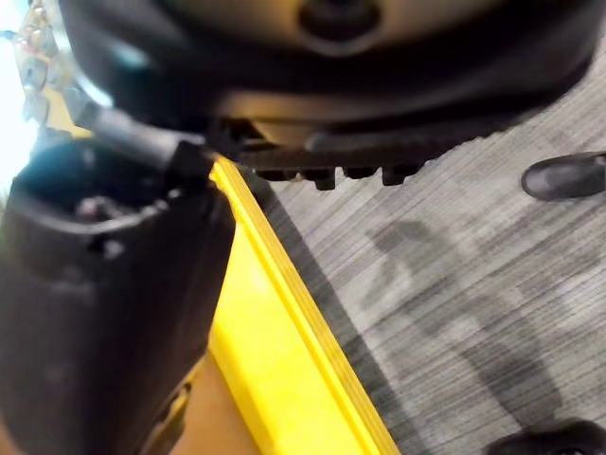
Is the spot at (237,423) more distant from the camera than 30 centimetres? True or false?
True.
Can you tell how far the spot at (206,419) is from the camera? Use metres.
0.406
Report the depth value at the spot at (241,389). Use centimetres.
46.4
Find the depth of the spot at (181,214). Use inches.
2.0
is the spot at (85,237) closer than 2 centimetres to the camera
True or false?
False.
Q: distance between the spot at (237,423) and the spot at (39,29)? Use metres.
1.057
